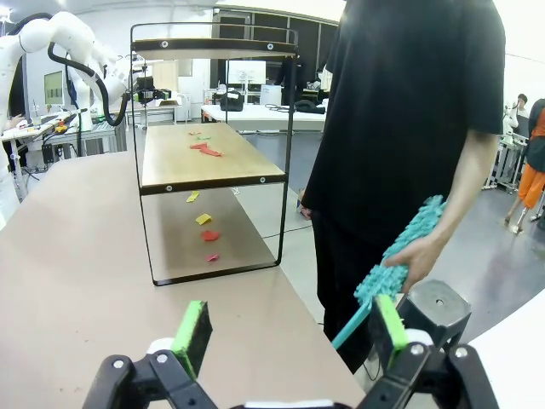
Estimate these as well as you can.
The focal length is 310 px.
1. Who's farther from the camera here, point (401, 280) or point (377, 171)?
Point (377, 171)
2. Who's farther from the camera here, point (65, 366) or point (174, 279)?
Point (174, 279)
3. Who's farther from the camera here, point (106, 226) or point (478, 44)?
Point (106, 226)
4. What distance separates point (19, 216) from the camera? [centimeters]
Around 65.8 cm
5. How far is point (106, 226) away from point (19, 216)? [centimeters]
Around 33.0 cm
